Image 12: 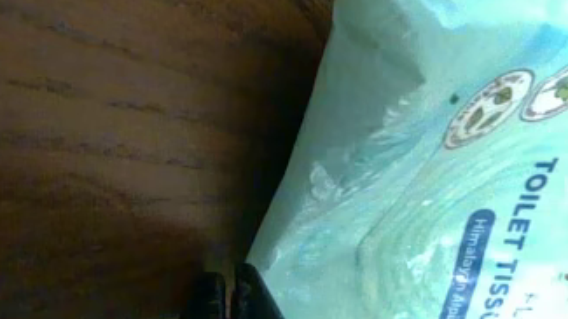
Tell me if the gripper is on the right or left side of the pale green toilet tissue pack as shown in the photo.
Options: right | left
left
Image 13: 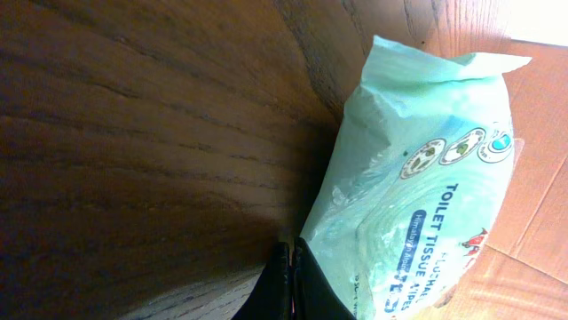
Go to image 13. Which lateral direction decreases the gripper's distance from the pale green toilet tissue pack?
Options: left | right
right
